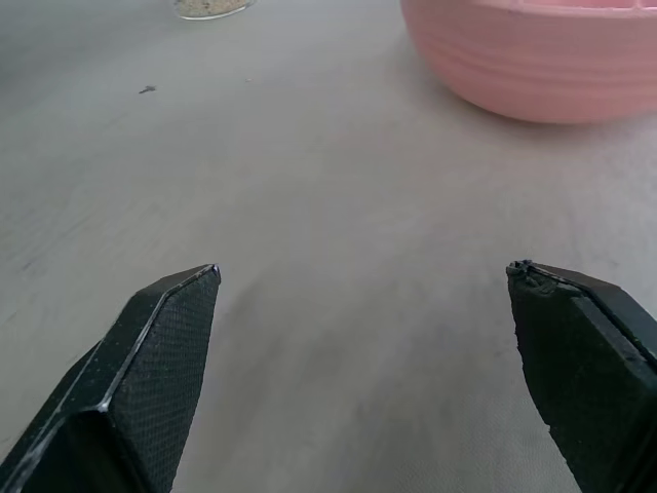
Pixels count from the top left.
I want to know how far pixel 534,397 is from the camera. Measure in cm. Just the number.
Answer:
8.3
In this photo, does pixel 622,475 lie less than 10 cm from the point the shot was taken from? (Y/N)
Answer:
Y
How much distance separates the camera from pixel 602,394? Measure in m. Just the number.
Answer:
0.064
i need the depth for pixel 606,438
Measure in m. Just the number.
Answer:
0.063
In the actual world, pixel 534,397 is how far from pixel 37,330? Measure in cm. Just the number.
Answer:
14.3
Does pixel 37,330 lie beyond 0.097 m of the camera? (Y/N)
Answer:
Y
